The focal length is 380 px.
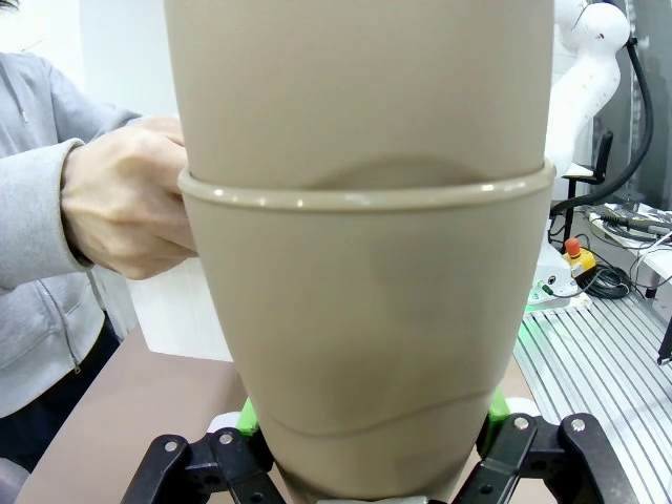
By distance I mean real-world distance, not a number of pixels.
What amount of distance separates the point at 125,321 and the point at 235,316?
92.74 inches

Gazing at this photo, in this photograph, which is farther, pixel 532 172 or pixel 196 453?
pixel 196 453

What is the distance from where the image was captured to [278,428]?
0.085 m

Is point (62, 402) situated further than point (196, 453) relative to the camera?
Yes

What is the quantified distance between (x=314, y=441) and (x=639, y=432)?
643 mm

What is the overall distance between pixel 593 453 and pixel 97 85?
2.205 m

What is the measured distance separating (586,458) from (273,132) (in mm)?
99

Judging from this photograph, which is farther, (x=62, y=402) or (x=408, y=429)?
(x=62, y=402)

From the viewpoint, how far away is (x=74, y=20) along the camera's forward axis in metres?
1.304

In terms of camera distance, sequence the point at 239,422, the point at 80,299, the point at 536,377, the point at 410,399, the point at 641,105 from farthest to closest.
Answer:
the point at 641,105, the point at 536,377, the point at 80,299, the point at 239,422, the point at 410,399

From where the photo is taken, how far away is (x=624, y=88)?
2.444 m

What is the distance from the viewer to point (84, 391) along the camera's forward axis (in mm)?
489

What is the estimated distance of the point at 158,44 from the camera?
1.990m

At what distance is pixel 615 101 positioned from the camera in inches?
103.09

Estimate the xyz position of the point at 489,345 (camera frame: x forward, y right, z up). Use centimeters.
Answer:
(7.1, 3.0, -1.7)

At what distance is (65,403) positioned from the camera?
0.446m

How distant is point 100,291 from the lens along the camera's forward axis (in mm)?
1971

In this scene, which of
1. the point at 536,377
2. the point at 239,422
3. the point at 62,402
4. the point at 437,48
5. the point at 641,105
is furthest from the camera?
the point at 641,105

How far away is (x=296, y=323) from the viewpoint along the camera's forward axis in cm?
6.5

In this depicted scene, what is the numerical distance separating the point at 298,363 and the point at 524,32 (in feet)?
0.228

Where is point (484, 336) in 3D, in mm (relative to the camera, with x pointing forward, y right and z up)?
(69, 28, -15)

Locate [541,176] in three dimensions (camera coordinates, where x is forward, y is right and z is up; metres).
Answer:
(0.060, 0.036, 0.015)

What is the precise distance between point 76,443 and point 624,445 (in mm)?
772
